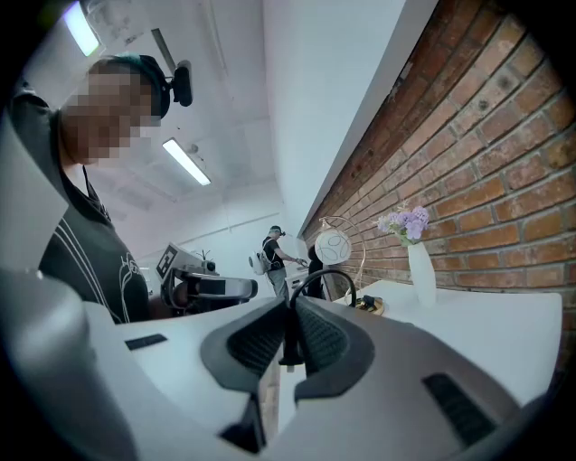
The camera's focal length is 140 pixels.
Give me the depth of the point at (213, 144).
The camera sees the point at (213, 144) at a depth of 1.914 meters.
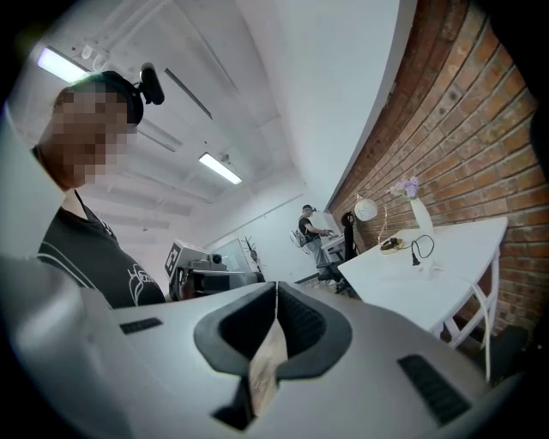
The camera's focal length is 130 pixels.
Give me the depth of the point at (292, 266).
The camera sees the point at (292, 266) at a depth of 3.224 meters.
